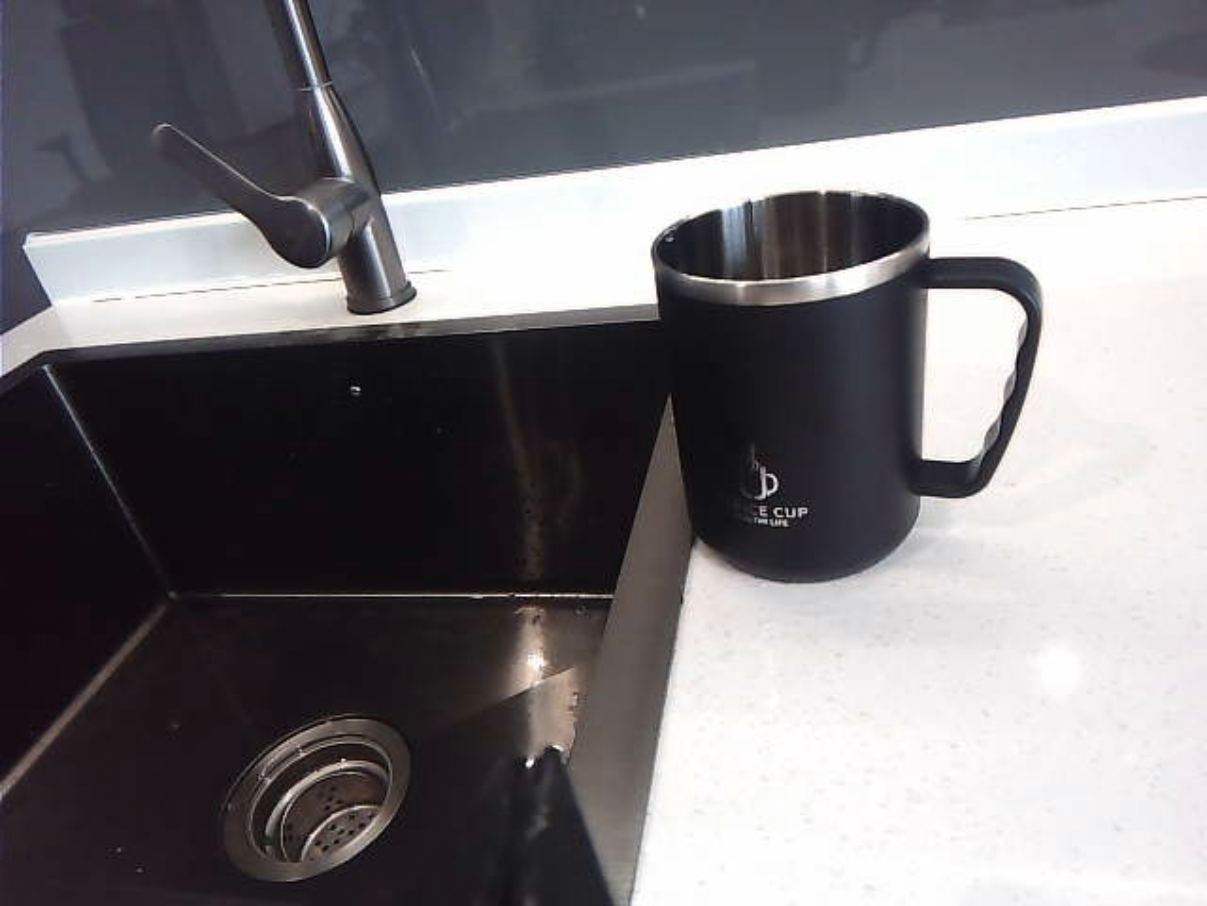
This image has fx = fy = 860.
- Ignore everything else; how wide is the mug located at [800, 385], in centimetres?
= 11.0
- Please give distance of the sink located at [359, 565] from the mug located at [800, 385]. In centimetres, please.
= 41.2
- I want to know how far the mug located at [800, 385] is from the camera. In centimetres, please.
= 25.3
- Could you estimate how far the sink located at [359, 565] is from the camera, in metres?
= 0.582
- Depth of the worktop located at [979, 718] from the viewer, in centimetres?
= 23.7
